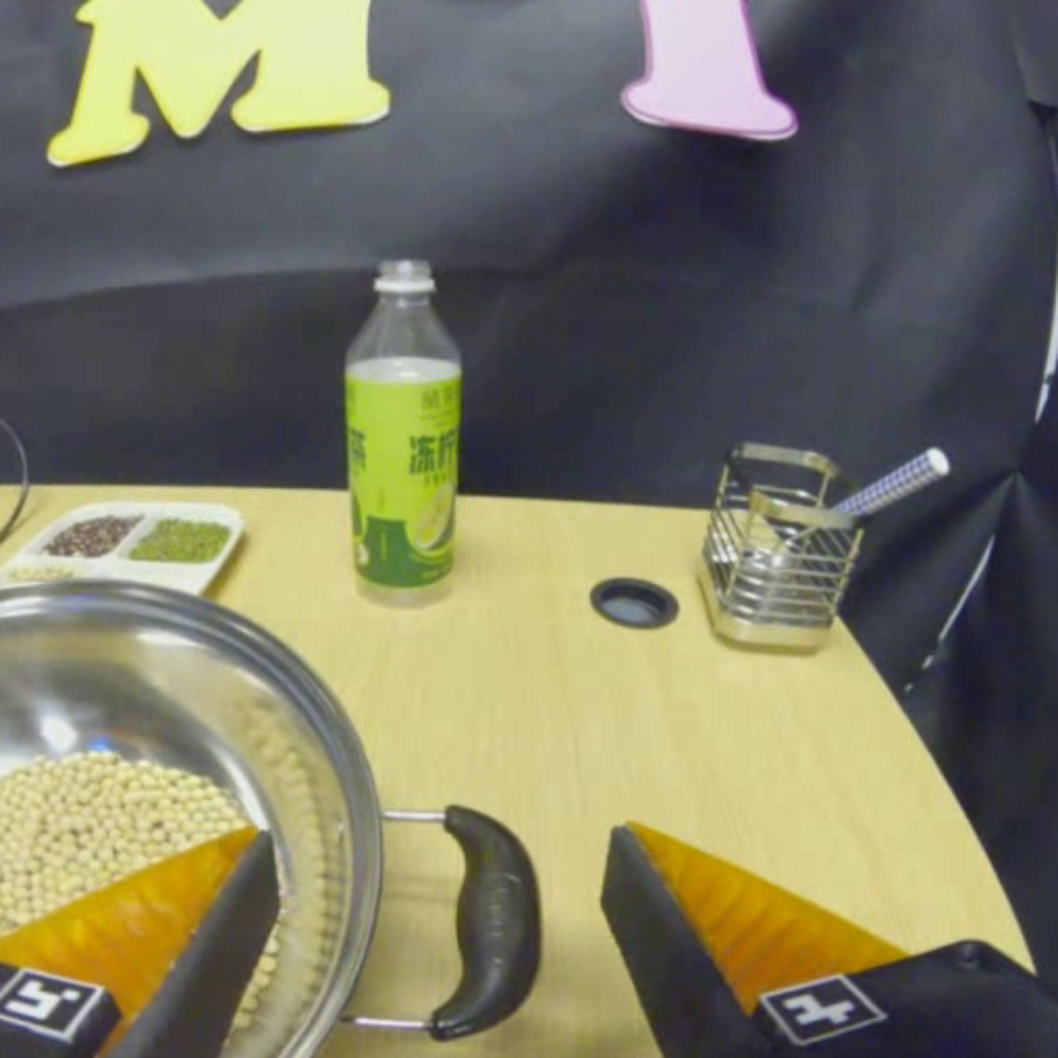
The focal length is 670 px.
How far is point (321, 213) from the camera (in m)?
0.511
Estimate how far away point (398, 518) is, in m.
0.361
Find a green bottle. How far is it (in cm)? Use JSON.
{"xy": [400, 435], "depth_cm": 33.4}
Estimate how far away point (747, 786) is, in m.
0.266
